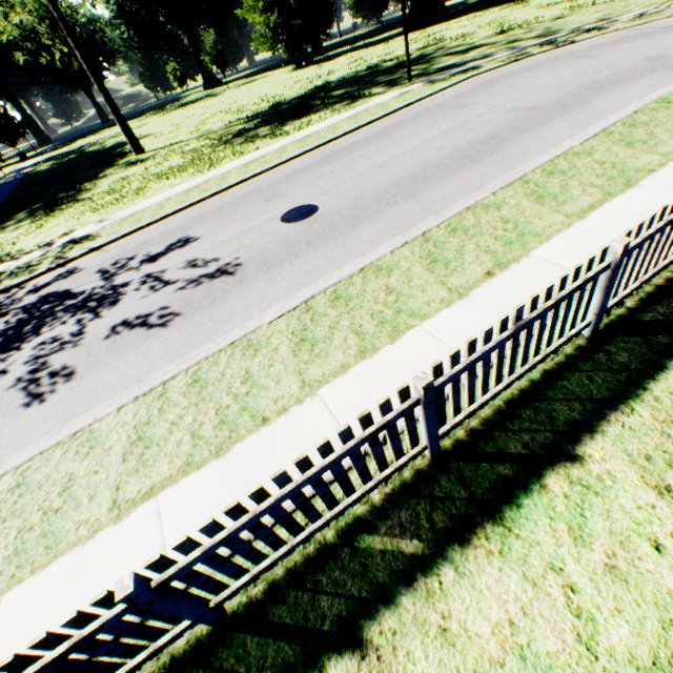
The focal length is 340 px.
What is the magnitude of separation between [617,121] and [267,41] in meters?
48.4

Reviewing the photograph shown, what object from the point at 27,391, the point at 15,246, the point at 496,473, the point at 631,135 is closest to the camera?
the point at 496,473

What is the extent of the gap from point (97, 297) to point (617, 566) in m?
10.8

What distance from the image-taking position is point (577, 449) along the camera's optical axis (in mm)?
3266

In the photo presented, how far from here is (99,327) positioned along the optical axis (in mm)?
7559

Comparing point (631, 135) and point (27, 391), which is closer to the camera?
point (27, 391)

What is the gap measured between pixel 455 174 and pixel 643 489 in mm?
7758

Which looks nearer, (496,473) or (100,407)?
(496,473)

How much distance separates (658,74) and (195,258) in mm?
14086

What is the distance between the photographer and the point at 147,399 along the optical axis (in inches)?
207

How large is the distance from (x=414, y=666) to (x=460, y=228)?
6225 millimetres

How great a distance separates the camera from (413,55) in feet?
83.0

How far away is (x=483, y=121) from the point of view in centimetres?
1070

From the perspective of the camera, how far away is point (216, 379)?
5176mm

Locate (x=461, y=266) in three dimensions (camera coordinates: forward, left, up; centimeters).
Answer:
(558, -207, 116)

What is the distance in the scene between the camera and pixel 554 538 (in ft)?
9.27

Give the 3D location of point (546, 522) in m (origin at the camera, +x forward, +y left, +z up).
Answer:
(2.92, -1.82, -1.61)

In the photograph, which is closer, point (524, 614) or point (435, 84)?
point (524, 614)

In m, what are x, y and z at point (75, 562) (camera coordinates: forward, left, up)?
(3.67, 2.85, -2.46)

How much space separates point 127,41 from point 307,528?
84.8m

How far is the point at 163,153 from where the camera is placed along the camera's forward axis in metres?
23.0

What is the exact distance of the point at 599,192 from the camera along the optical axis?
19.9 feet

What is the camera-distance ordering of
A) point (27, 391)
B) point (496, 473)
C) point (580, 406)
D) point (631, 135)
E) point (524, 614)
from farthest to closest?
1. point (631, 135)
2. point (27, 391)
3. point (580, 406)
4. point (496, 473)
5. point (524, 614)
